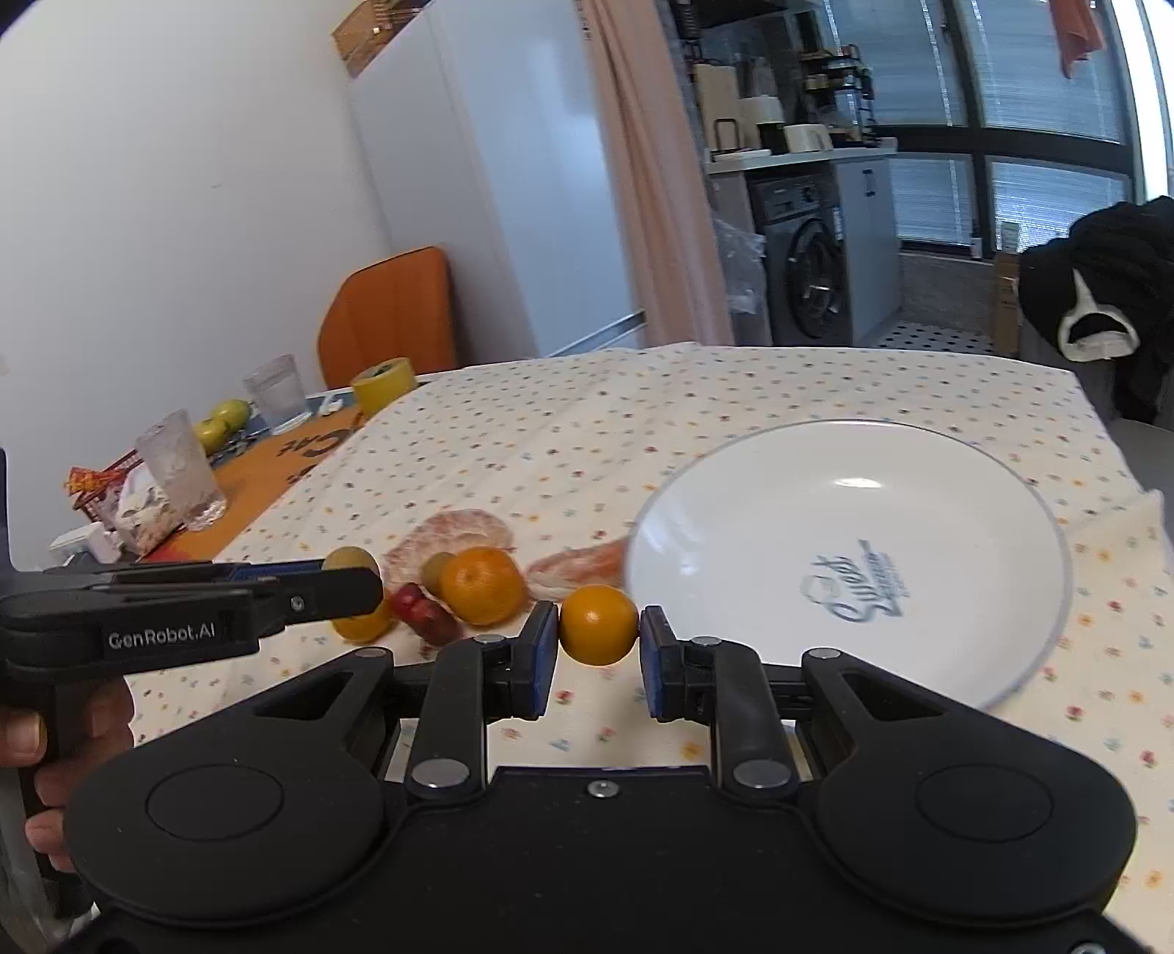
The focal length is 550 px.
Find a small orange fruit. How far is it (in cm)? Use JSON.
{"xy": [597, 623], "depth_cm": 13.4}
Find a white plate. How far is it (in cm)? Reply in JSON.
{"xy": [850, 558], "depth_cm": 25.6}
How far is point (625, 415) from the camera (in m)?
0.463
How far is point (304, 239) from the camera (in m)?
1.166
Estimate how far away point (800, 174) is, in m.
1.562
